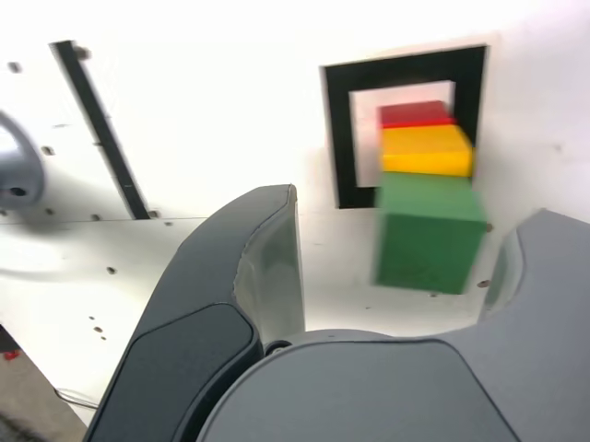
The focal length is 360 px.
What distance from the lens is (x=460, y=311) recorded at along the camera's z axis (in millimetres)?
315

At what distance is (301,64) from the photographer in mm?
230

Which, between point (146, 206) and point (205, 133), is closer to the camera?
point (205, 133)

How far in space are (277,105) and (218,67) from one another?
0.152 feet

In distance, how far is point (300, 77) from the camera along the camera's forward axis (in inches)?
9.21

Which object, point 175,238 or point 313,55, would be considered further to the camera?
point 175,238

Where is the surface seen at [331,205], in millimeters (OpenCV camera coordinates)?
(31, -12, 282)

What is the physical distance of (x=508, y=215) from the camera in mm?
258

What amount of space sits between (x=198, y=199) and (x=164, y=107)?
7.8cm

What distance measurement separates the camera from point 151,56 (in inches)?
9.65

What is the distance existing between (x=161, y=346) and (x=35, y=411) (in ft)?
10.726

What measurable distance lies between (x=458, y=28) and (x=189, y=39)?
0.165m

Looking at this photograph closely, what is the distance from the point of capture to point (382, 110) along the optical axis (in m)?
0.229

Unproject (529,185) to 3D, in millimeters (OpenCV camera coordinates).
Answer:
(162, -25, 243)

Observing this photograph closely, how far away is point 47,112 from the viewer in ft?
0.939

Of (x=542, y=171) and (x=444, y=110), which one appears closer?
(x=444, y=110)

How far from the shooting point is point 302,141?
10.15 inches

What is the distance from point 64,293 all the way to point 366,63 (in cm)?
40.9

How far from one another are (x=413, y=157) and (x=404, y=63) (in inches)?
3.31

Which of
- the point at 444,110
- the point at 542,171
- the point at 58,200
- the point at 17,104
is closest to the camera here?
the point at 444,110

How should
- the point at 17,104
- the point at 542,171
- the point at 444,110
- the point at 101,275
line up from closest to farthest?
the point at 444,110 < the point at 542,171 < the point at 17,104 < the point at 101,275

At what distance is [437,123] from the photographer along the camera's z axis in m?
0.195

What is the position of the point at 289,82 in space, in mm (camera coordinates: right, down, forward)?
(-2, -92, 237)
